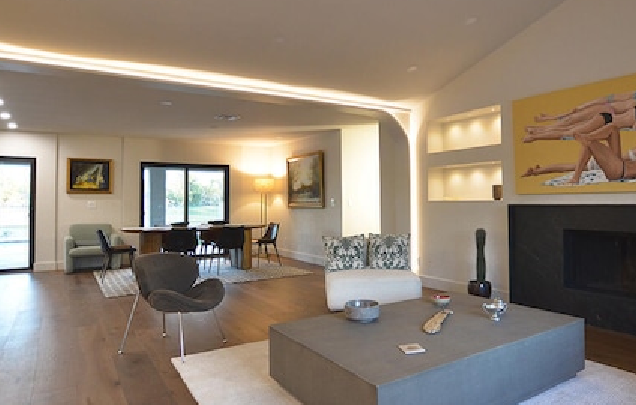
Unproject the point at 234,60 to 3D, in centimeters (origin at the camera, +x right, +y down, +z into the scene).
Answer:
(-82, -144, 442)

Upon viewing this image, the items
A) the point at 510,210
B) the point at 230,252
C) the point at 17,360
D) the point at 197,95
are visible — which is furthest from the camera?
the point at 230,252

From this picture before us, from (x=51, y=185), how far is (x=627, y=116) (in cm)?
931

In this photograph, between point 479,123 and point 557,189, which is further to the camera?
point 479,123

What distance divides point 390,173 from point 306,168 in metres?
2.82

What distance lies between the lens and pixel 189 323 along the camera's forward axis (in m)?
4.51

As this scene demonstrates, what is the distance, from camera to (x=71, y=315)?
498cm

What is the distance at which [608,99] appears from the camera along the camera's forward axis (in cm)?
369

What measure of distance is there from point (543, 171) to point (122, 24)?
13.6 ft

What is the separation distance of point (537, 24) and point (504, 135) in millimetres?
1210

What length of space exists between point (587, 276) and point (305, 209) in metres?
5.83

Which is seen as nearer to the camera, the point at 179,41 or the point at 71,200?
the point at 179,41

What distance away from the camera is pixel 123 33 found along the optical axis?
12.4 feet

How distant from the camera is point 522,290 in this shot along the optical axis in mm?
4526

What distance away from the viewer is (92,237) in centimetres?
855

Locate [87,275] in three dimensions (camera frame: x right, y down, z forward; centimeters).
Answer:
(-386, 122, 780)

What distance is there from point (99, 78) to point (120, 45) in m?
0.71

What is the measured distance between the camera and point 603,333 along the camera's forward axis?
370 centimetres

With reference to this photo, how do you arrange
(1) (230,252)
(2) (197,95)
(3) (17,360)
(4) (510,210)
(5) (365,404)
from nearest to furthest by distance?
1. (5) (365,404)
2. (3) (17,360)
3. (4) (510,210)
4. (2) (197,95)
5. (1) (230,252)

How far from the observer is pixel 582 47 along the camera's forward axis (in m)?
3.90

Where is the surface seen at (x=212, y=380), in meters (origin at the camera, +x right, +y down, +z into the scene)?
(-0.69, 1.18, 3.01)

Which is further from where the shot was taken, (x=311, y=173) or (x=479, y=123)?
(x=311, y=173)

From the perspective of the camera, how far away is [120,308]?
527 cm
